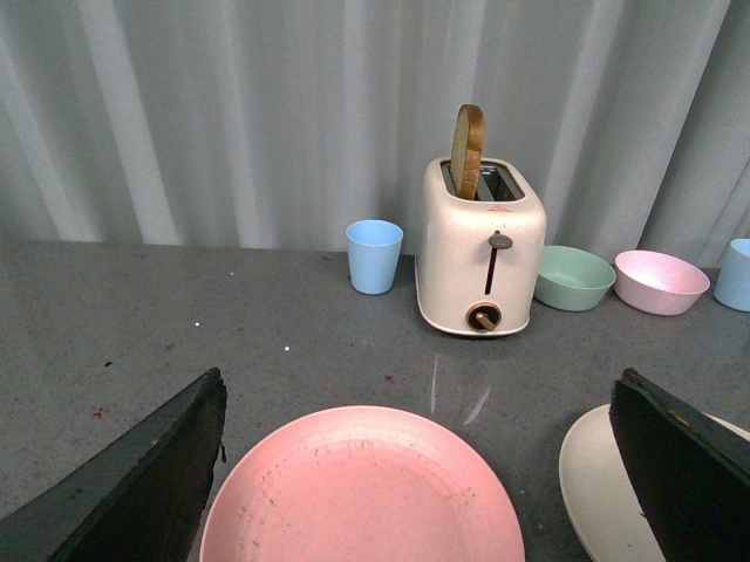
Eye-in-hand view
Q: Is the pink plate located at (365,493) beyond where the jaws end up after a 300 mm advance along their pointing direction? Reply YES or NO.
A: NO.
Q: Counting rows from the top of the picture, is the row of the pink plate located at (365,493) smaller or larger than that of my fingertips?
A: Larger.
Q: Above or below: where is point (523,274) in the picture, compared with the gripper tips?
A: Above.
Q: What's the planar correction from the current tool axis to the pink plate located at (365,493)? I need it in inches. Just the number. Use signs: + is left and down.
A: (0.7, 10.7)
